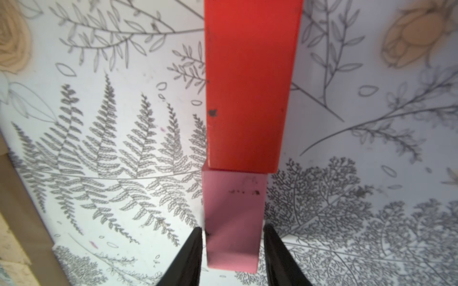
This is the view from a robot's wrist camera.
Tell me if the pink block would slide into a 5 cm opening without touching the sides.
Yep
